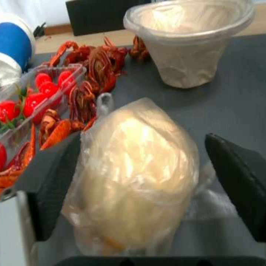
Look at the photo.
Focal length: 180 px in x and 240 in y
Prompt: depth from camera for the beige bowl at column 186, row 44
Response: Estimated at 17.8 centimetres.

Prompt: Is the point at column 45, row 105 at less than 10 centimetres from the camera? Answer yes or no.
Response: No.

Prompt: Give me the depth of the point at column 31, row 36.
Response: I'd say 42.4 centimetres.

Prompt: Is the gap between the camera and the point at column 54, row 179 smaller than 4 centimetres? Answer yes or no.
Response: No.

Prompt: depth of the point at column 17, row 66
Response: Looks like 36.2 centimetres.

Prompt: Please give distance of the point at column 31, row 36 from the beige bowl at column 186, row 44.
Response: The distance is about 40.2 centimetres.

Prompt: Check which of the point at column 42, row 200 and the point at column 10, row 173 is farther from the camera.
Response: The point at column 10, row 173 is further.

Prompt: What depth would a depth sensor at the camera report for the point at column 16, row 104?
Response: Looks like 23.0 centimetres.

